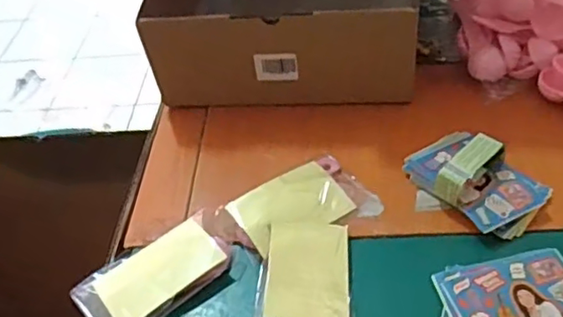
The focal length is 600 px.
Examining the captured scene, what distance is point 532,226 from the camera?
46.5 centimetres

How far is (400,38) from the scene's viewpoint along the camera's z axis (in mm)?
539

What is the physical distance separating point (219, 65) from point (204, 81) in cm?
2.4

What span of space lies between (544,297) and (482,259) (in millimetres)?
51

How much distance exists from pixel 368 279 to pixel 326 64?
0.209m

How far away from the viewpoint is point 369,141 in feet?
1.830

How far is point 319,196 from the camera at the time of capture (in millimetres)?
494

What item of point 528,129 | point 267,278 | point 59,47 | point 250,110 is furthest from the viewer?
point 59,47

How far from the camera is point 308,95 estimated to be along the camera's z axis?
583 mm

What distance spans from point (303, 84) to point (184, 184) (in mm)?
148

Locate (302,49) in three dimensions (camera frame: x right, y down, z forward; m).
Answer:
(0.020, -0.100, 0.551)

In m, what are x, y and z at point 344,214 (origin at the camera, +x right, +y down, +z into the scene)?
(0.051, 0.045, 0.487)

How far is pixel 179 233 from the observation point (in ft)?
1.584

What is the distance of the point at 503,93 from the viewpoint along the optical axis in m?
0.573

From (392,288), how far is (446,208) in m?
0.087

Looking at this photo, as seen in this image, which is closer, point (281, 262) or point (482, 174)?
point (281, 262)

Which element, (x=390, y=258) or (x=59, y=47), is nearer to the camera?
(x=390, y=258)

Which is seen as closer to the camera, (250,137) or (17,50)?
(250,137)

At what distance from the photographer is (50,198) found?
0.964 metres

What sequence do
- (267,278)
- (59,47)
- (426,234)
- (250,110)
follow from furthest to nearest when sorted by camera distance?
(59,47)
(250,110)
(426,234)
(267,278)

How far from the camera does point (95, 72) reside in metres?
2.090

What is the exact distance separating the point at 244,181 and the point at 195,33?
0.472 feet

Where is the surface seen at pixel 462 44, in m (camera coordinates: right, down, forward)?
(0.183, -0.115, 0.604)
